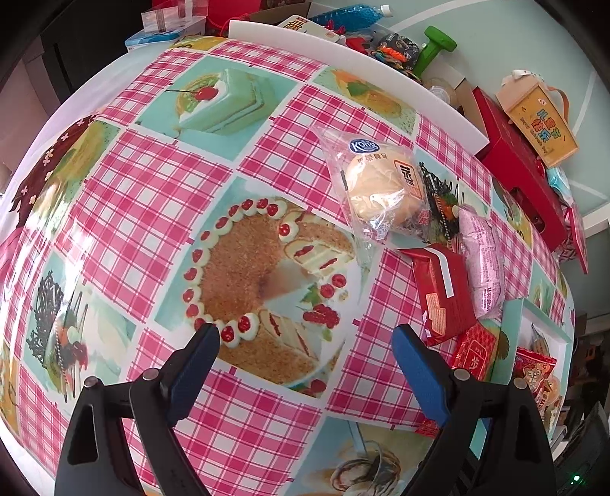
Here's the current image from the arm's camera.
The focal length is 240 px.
Measured from the camera, is the spot at pixel [214, 401] farther than the spot at pixel [382, 334]? no
I want to know how far the bun at [385, 194] is from the camera. Answer in centimetres. Round it. It's about 12 cm away.
What's the distance from my viewpoint to the spot at pixel [269, 129] in centimetres? Round it. The spot at pixel [269, 129] sits about 17 cm away.
Which is nearest the camera out of the spot at pixel [320, 158] and the spot at pixel [246, 221]? The spot at pixel [246, 221].
How much distance separates the camera from the spot at pixel [381, 428] in centimetres? Round it. 13 cm from the camera.
